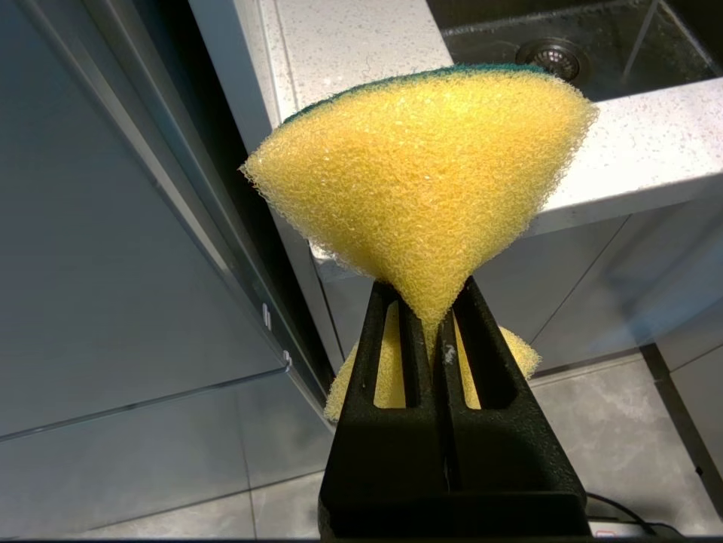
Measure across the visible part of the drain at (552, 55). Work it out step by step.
Actual size ≈ 11.3 cm
Edge pixels: (523, 44), (587, 69)
Apparent size = sqrt((587 - 523)^2 + (69 - 44)^2) = 69 px
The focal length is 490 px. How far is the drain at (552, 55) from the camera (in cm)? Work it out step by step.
Distance = focal length * actual size / apparent size = 490 * 11.3 / 69 = 80.2 cm
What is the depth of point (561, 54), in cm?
79.0
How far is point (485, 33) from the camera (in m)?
0.825
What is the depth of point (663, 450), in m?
1.043
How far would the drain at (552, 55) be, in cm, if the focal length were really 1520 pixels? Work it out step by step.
Distance = focal length * actual size / apparent size = 1520 * 11.3 / 69 = 248.9 cm
